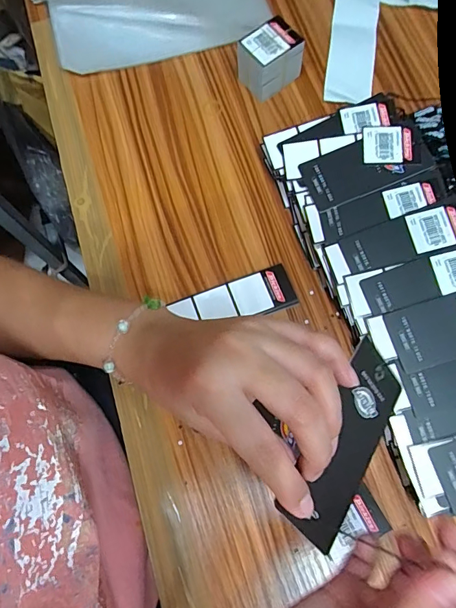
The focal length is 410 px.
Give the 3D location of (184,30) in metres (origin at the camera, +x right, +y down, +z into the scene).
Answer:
(-0.048, -0.305, 0.460)

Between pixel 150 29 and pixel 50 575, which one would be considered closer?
pixel 50 575

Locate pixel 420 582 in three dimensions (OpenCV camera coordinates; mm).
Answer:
(82, 118, 175)

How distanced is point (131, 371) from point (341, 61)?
0.397 meters

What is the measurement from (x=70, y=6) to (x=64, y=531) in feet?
1.648

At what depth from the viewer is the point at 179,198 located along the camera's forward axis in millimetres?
396

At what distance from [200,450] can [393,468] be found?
15.5cm

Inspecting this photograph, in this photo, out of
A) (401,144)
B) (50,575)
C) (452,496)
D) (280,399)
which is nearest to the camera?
(280,399)

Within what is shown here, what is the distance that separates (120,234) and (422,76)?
0.354 meters

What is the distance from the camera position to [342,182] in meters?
0.362

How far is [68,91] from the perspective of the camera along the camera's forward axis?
1.415ft

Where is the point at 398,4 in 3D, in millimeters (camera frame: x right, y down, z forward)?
(190, -333, 461)

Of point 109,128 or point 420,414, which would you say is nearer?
point 420,414

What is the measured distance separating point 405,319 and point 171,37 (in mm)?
396

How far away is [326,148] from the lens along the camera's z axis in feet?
1.216

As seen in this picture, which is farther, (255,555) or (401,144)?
(401,144)

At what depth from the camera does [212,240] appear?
1.269 ft

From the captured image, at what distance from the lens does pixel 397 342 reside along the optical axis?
329mm

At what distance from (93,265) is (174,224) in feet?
0.275

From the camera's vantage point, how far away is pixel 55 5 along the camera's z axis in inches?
17.89

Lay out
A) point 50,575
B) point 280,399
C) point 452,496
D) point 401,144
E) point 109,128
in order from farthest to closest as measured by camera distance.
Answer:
point 109,128 > point 401,144 > point 452,496 > point 50,575 > point 280,399

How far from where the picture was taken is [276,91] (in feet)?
1.382

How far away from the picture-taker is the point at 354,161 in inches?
14.36
